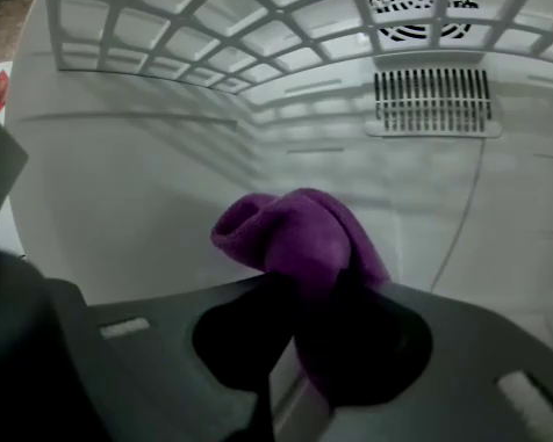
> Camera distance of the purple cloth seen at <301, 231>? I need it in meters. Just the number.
0.088
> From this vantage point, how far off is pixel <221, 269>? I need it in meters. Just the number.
0.178
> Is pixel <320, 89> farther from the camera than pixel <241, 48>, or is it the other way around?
pixel <320, 89>
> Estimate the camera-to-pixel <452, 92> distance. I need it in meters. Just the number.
0.060
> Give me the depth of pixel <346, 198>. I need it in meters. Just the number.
0.139
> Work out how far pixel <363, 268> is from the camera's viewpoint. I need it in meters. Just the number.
0.082
